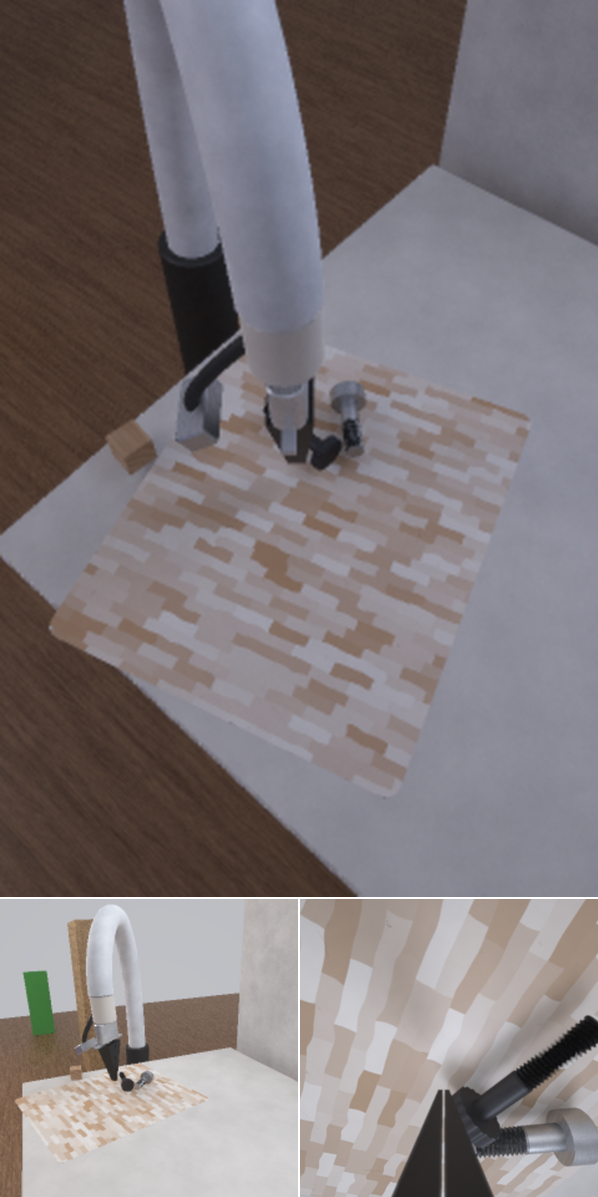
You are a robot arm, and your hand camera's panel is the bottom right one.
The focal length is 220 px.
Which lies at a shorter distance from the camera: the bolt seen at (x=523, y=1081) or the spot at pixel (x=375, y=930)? the spot at pixel (x=375, y=930)
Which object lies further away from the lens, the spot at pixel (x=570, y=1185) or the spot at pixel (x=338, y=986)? the spot at pixel (x=570, y=1185)
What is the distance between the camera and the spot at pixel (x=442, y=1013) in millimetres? 124 mm
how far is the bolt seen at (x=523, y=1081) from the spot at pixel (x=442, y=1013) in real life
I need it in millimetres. 59 mm
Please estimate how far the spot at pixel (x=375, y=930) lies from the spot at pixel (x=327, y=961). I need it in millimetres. 29 mm
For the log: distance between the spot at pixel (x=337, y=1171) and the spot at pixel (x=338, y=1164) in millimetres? 12 mm
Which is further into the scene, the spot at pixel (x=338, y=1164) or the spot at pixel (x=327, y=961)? the spot at pixel (x=338, y=1164)
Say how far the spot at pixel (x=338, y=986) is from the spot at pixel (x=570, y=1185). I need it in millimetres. 284 mm
